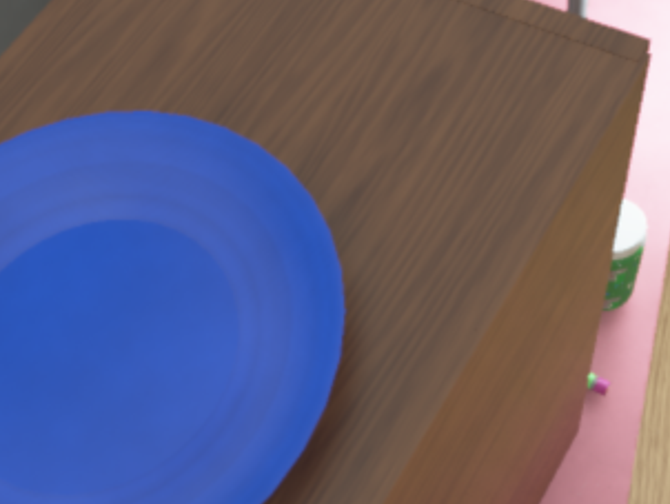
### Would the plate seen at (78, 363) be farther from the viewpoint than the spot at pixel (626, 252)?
No.

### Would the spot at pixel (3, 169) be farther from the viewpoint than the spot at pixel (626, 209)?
No.

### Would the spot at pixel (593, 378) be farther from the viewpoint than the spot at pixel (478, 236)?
Yes.

